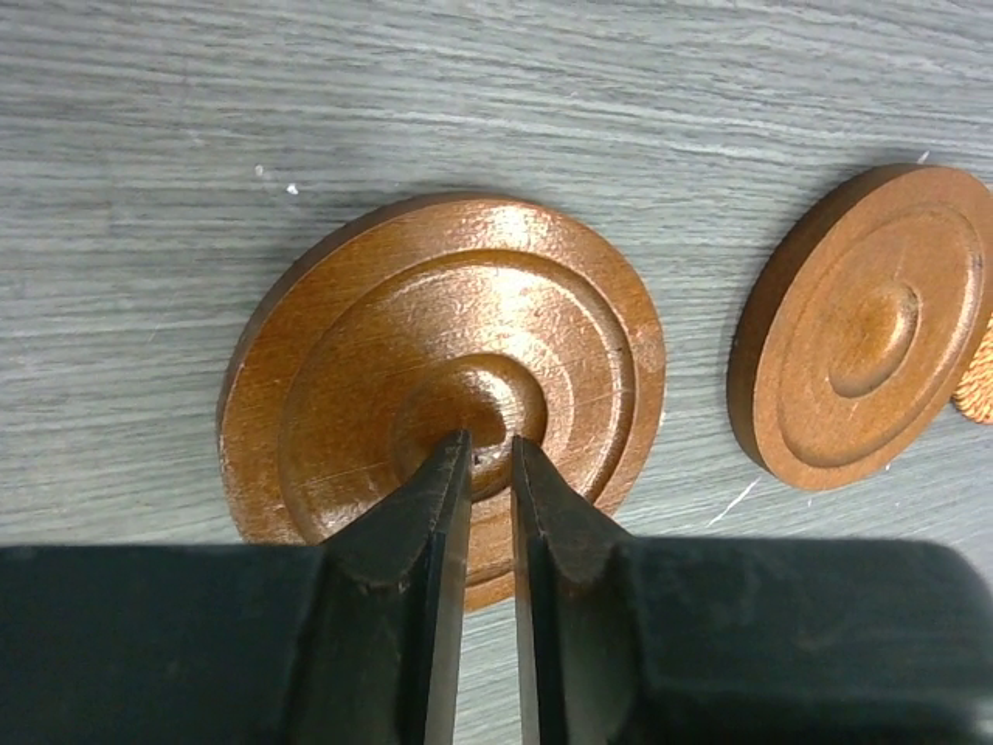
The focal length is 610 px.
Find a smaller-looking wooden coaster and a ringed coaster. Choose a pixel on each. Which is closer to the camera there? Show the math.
Smaller-looking wooden coaster: at (863, 325), depth ≈ 19.3 cm
Ringed coaster: at (453, 311), depth ≈ 13.1 cm
Depths: 13.1 < 19.3
Closer: ringed coaster
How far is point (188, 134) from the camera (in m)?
0.11
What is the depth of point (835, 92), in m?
0.16
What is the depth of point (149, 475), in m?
0.13
